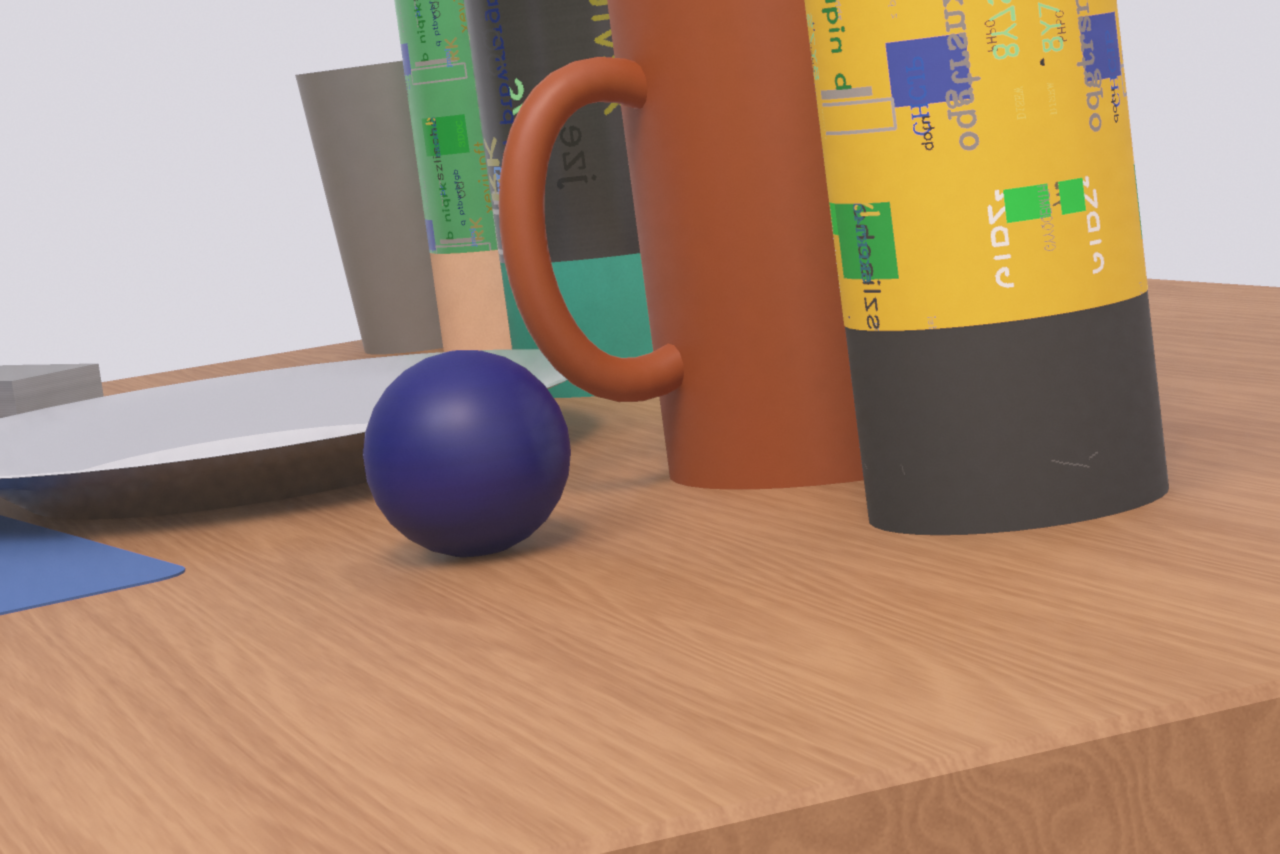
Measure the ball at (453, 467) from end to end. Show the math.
Physical size ≈ 4.2 cm
Edge pixels: (394, 527), (539, 381)
Apparent size = √((539 - 394)² + (527 - 381)²) = 206 px
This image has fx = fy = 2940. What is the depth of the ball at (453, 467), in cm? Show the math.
Distance from the camera = focal length · physical size / apparent size = 2940 · 4.2 / 206 = 59.9 cm
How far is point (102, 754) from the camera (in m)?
0.470
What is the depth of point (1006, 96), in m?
0.547
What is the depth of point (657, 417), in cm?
79.0
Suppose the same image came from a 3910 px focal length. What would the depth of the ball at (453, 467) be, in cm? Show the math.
Distance from the camera = focal length · physical size / apparent size = 3910 · 4.2 / 206 = 79.7 cm
